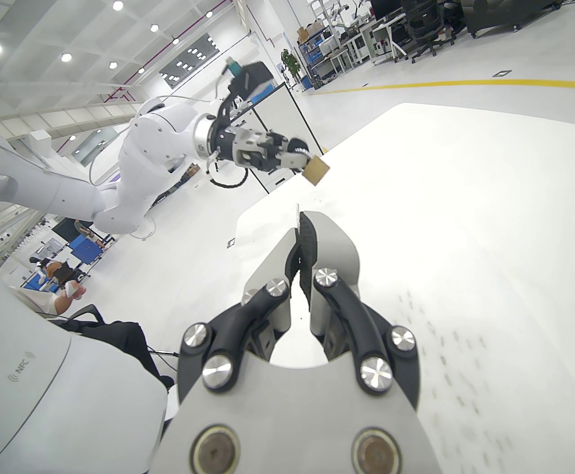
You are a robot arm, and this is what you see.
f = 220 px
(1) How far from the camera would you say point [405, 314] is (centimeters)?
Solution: 20.5 centimetres
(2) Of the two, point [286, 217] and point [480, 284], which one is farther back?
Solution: point [286, 217]
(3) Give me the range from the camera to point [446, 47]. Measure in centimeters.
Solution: 293.2 centimetres
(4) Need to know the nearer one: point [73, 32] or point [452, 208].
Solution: point [452, 208]
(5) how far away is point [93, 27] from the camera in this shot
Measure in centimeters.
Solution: 308.8 centimetres
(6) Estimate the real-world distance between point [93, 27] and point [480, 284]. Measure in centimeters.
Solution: 562.6 centimetres
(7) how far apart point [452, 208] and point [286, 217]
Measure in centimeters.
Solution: 31.6 centimetres
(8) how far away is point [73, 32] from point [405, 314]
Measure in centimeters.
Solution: 545.0 centimetres
